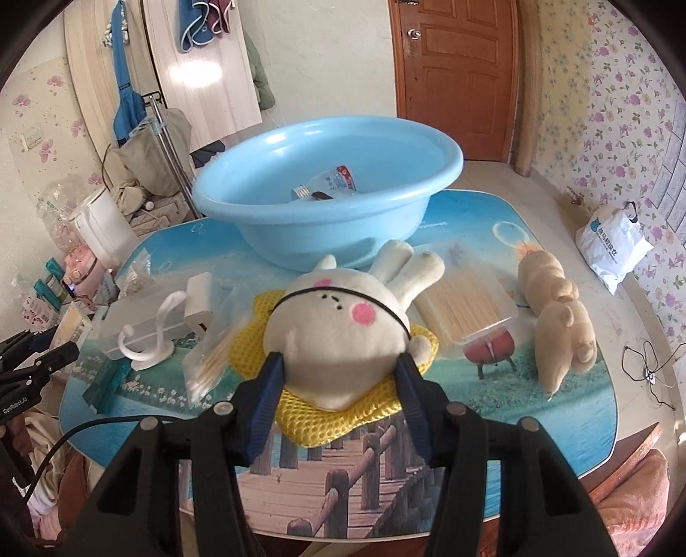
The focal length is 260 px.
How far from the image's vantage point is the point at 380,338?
4.40 inches

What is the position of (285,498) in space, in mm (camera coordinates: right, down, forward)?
(-33, 127, 119)

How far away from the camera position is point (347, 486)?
0.403 feet

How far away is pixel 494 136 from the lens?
138.3cm

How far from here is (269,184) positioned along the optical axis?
11.94 inches

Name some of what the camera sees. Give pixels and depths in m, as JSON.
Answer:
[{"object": "white bunny toy", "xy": [338, 330], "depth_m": 0.111}, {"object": "blue basin", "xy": [299, 214], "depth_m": 0.140}]

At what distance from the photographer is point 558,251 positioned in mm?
925

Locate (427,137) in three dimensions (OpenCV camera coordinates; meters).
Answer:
(0.093, -0.162, 0.237)

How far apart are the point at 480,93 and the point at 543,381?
1.835 metres

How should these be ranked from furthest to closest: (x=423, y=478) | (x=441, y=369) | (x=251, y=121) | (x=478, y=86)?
(x=478, y=86)
(x=251, y=121)
(x=441, y=369)
(x=423, y=478)

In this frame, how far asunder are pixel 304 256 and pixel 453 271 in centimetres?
13.2

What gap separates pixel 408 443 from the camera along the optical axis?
0.447ft

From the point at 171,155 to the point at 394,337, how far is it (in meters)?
0.747

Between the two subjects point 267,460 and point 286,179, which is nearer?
point 267,460

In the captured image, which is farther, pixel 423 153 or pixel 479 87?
pixel 479 87

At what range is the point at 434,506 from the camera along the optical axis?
0.106 m

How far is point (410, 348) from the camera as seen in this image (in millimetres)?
121

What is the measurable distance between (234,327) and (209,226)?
0.225 meters
